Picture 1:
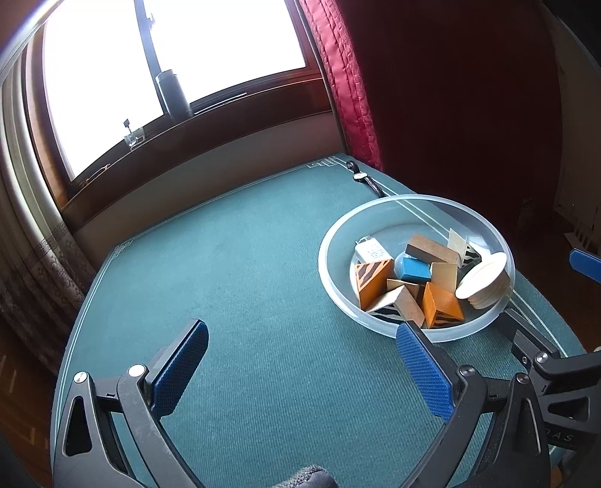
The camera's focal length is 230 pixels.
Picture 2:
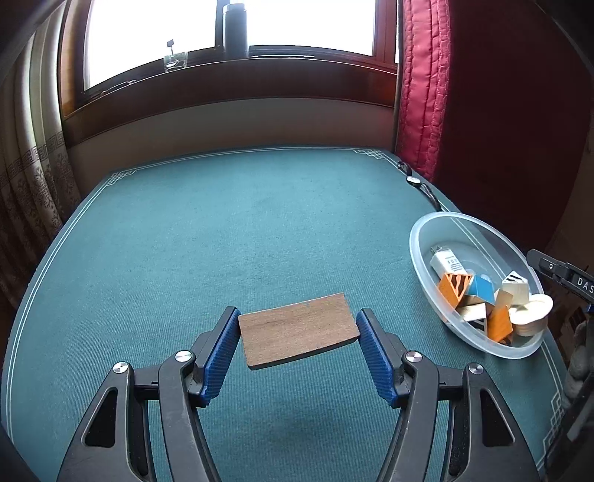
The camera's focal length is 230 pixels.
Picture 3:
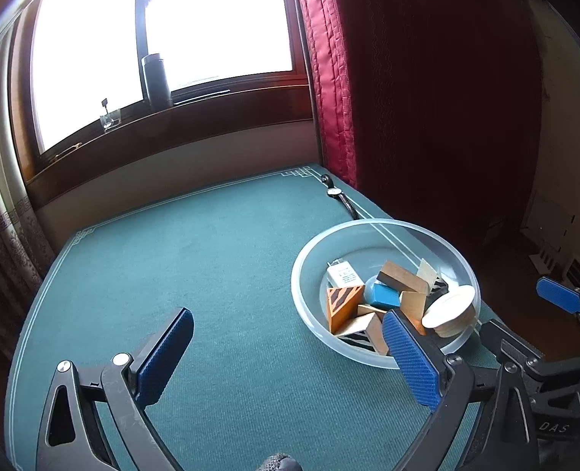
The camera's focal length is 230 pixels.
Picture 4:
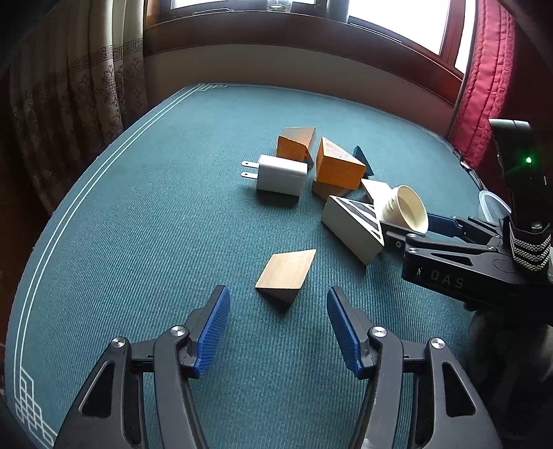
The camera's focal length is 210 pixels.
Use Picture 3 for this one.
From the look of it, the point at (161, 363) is 0.070m from the camera.
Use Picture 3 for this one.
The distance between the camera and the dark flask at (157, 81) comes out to 0.478m.
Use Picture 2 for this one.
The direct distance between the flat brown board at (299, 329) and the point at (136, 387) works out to 0.079m.
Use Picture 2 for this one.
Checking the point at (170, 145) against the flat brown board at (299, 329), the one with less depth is the flat brown board at (299, 329).
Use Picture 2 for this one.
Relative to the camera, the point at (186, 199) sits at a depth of 0.331m.
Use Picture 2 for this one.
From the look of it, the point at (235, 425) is 0.123m from the camera.
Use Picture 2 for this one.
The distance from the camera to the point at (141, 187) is 0.367m.
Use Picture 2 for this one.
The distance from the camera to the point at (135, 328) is 0.169m.
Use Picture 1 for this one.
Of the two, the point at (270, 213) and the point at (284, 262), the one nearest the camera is the point at (284, 262).
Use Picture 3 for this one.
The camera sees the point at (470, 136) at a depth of 0.495m.
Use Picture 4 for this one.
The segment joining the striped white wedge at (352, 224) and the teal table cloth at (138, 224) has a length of 0.178m.
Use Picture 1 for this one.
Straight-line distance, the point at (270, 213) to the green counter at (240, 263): 0.134m.
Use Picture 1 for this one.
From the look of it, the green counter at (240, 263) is 0.337m from the camera.
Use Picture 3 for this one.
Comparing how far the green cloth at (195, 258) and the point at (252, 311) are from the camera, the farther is the green cloth at (195, 258).
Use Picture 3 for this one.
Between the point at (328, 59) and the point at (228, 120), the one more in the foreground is the point at (328, 59).
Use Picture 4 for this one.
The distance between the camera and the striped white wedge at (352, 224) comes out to 0.154m.
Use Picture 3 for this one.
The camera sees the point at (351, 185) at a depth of 0.515m.
